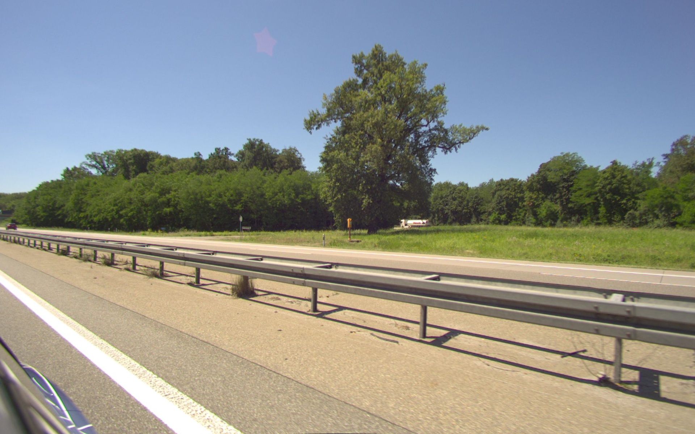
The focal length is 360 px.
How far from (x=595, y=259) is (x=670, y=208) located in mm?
65085

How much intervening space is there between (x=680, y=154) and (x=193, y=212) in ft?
336

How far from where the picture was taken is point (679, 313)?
275 centimetres

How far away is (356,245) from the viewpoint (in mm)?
33259

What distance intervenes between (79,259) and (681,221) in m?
86.2

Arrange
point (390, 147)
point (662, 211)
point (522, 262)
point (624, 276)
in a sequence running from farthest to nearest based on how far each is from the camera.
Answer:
1. point (662, 211)
2. point (390, 147)
3. point (522, 262)
4. point (624, 276)

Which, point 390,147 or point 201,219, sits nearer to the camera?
point 390,147

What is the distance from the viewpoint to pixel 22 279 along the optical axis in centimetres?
933

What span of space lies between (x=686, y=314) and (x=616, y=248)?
2460 cm

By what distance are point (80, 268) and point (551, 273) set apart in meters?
16.0

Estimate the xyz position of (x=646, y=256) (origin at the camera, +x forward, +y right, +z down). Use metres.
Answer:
(20.45, 17.23, 2.22)

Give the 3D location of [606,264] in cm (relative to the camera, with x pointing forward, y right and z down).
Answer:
(1748, 1281, 227)

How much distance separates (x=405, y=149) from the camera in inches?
1549

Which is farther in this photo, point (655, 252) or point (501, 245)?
point (501, 245)

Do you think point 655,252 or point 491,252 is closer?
point 655,252

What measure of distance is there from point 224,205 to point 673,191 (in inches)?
3437

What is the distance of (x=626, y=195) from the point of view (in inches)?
3045

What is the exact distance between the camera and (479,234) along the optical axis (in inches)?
1297

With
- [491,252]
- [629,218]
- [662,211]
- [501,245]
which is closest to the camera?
[491,252]

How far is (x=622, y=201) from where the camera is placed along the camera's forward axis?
7582cm

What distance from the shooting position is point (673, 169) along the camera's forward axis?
78.2m

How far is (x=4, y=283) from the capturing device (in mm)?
9293

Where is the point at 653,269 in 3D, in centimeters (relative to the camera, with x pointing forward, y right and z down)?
(1586, 1368, 229)
